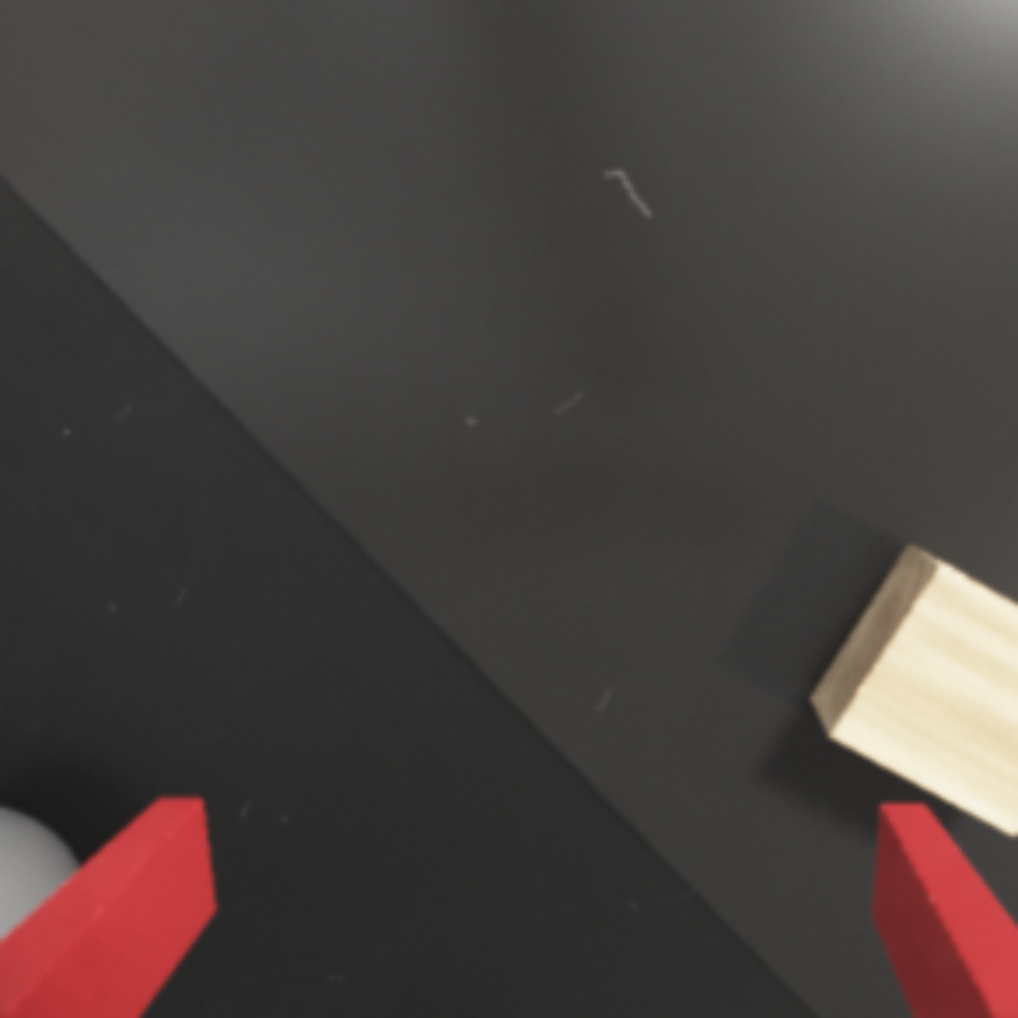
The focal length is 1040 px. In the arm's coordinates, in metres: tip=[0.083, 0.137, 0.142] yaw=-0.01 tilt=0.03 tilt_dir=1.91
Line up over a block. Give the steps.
Block: at (963, 690)
Going straight down, the gripper lands at: (591, 606)
Offset right in the image ≈ 0.080 m
Offset up in the image ≈ -0.011 m
Image right, in the arm's axes = (cos(yaw), sin(yaw)) = (cos(-0.01), sin(-0.01)) = (1.000, -0.010)
Image up, in the arm's axes = (-sin(yaw), cos(yaw)) = (0.010, 1.000)
Move = offset right · image right + offset up · image up = 0.080 · (1.000, -0.010) + (-0.011) · (0.010, 1.000) = (0.080, -0.012) m
New position = tip + move = (0.083, 0.137) + (0.080, -0.012) = (0.163, 0.125) m
Length of the move = √(0.080² + (-0.012)²) = 0.081 m
Lined up before moving (within 0.02 m)? 0.081 ≥ 0.02, so no
